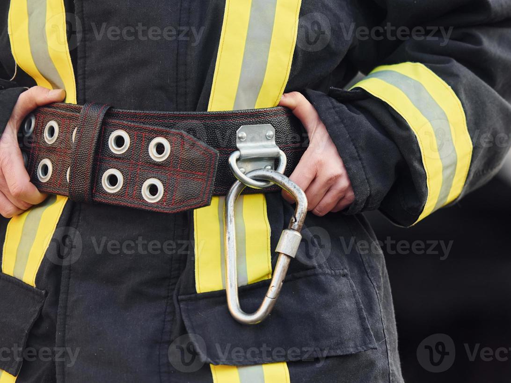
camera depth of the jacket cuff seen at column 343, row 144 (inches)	45
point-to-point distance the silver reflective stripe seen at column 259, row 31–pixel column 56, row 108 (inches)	9
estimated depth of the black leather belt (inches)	42
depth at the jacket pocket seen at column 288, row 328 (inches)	42
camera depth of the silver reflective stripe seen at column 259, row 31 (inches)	43
